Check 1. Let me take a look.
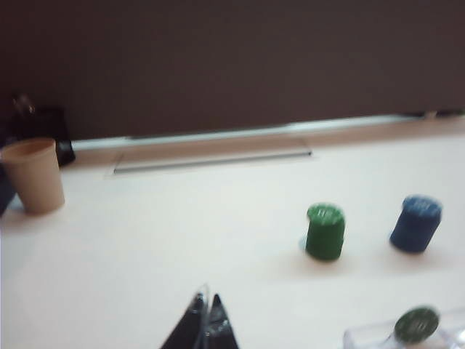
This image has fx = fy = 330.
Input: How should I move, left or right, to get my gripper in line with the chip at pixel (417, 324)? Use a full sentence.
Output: For alignment with the chip at pixel (417, 324), the direction of travel is right.
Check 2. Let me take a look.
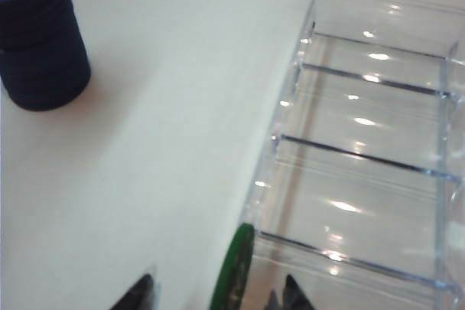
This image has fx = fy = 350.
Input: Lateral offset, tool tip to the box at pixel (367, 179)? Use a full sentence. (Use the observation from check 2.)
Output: The arm's lateral step to align the jaws with the box at pixel (367, 179) is 5.7cm right.
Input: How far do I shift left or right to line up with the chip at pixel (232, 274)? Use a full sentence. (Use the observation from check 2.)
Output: The side-to-side move that centers the gripper on the chip at pixel (232, 274) is 0.4cm right.
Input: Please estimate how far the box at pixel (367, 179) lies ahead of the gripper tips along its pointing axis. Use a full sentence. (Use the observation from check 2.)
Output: The approach depth from the fingertips to the box at pixel (367, 179) is about 5.6cm.
